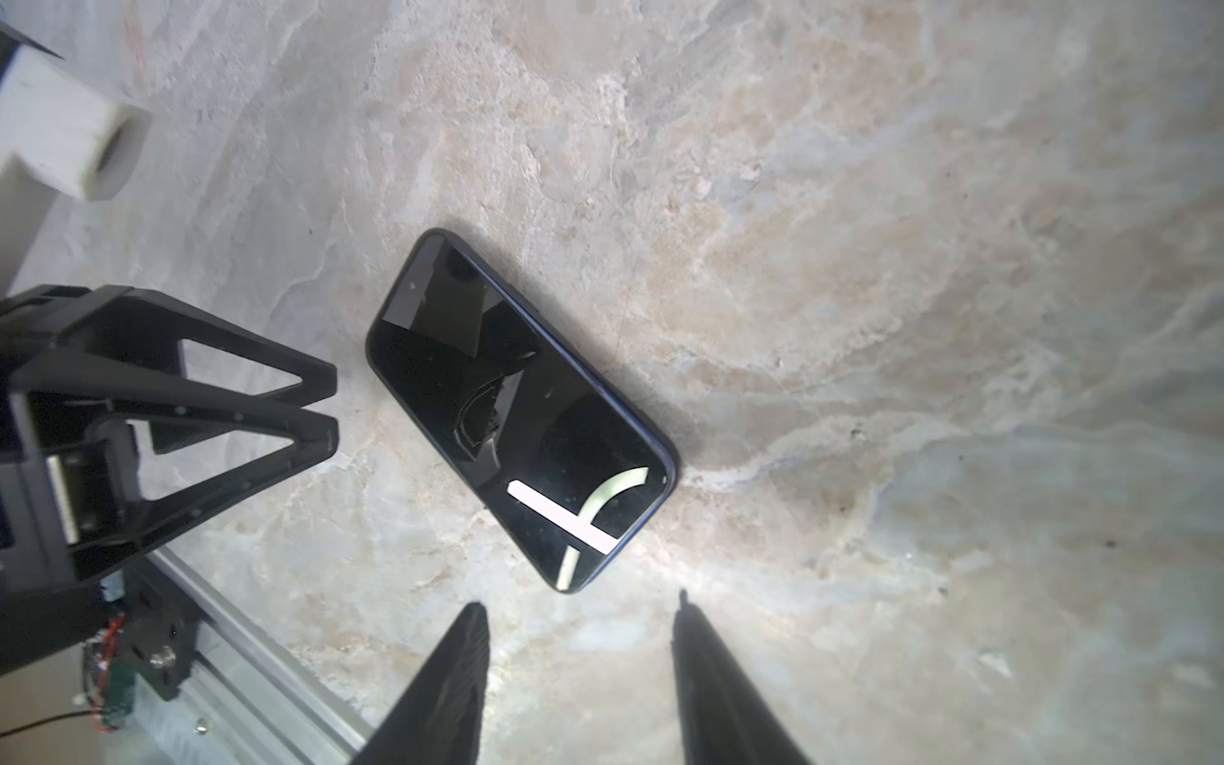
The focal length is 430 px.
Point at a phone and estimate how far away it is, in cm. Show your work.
Position in the image: (558, 455)
Endpoints: (389, 295), (632, 535)
Apparent size = sqrt((632 - 389)^2 + (535 - 295)^2) = 342 px
Real size: about 15.2 cm
Depth = focal length * real size / apparent size = 430 * 15.2 / 342 = 19.1 cm
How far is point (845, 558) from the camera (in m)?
0.15
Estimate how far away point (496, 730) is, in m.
0.20
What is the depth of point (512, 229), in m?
0.19
